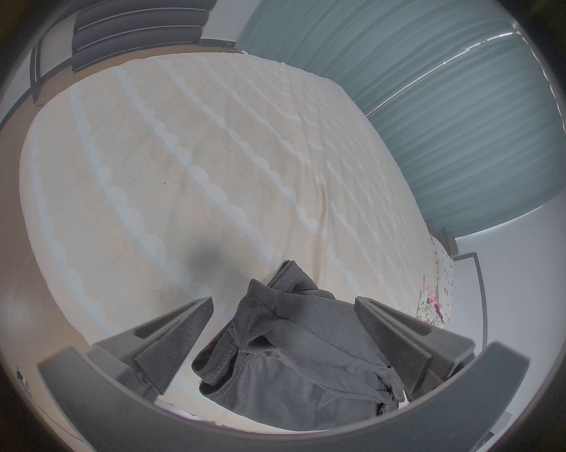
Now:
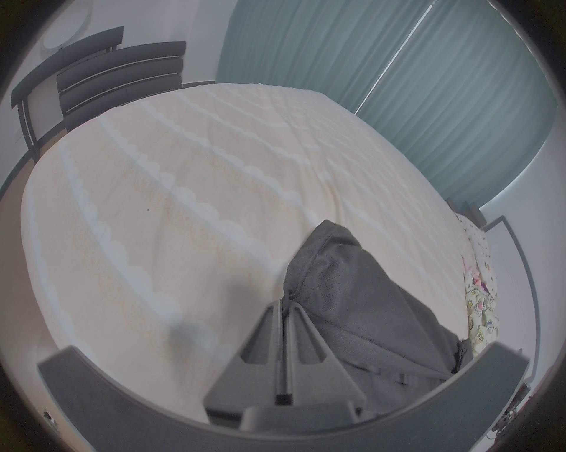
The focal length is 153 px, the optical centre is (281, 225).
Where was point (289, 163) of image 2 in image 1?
[292, 160]
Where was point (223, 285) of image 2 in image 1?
[224, 258]
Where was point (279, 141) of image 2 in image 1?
[288, 134]
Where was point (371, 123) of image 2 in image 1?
[379, 129]
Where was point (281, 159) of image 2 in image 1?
[286, 155]
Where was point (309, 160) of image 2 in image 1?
[311, 160]
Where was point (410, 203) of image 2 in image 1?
[389, 217]
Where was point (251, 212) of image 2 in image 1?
[253, 201]
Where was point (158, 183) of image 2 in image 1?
[174, 157]
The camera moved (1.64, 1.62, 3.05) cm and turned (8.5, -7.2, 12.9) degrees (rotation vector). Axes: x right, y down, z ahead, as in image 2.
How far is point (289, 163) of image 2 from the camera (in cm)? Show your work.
Same point in image 1: (292, 160)
Lens distortion: small
Corrected for the turn = (292, 160) rotated by (-8.5, 7.2, -12.9) degrees = (299, 182)
Parallax in y = 182 - 163 = 19 px
Pixels from centre = 182 - 225 = -43 px
Depth = (focal length * move down - pixels from centre * move ahead) / parallax = (153 * 1.62 - (-43) * 3.05) / 19 = (247.86 - (-131.15)) / 19 = 379.01 / 19 = 19.9 cm
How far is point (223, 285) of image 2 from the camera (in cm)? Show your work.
Same point in image 1: (224, 258)
Lens distortion: small
Corrected for the turn = (224, 258) rotated by (-8.5, 7.2, -12.9) degrees = (254, 291)
Parallax in x = 254 - 223 = 31 px
Pixels from centre = 254 - 281 = -27 px
Depth = (focal length * move right - pixels from centre * move ahead) / parallax = (153 * 1.64 - (-27) * 3.05) / 31 = (250.92 - (-82.35)) / 31 = 333.27 / 31 = 10.8 cm
